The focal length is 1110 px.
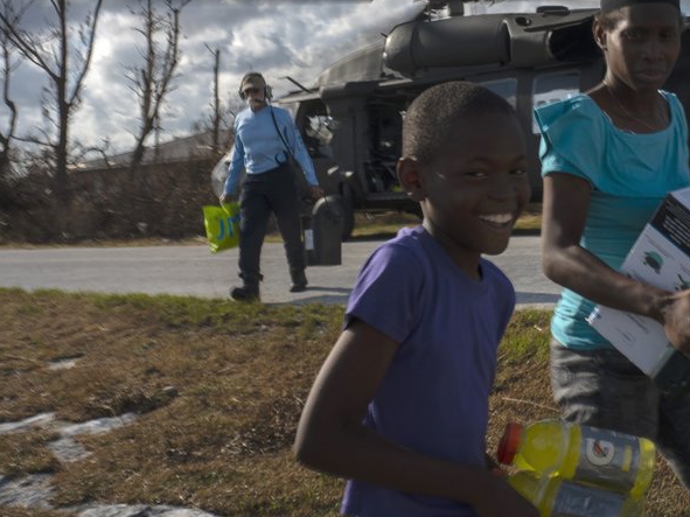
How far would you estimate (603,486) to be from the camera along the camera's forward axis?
7.10 feet

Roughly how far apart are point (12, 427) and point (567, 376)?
4.30 meters

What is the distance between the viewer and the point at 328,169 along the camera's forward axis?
50.9 feet

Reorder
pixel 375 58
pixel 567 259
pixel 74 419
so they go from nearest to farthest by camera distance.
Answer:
1. pixel 567 259
2. pixel 74 419
3. pixel 375 58

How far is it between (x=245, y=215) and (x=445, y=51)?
17.4 ft

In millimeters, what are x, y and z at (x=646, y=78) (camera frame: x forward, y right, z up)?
(2915, 777, 466)

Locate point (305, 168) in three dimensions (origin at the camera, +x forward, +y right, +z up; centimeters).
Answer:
(926, -33, 75)

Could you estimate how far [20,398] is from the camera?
6.89 m

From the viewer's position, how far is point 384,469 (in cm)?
198

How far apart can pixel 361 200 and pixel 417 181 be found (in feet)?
43.1

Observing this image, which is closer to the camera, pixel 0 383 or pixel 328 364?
pixel 328 364

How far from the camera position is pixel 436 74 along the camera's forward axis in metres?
13.9

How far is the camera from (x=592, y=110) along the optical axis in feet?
9.26

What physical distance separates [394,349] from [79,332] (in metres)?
6.70

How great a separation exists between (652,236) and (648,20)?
2.09 feet

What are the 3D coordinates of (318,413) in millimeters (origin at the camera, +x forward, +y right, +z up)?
(1999, -49, -279)

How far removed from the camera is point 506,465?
2.27m

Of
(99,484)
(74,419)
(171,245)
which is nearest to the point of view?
(99,484)

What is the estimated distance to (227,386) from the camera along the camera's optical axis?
21.2 feet

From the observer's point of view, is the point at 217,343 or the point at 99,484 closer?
the point at 99,484

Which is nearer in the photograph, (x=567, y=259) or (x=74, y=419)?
(x=567, y=259)

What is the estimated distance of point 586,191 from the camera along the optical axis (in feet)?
9.19

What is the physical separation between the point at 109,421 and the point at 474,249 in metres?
4.44
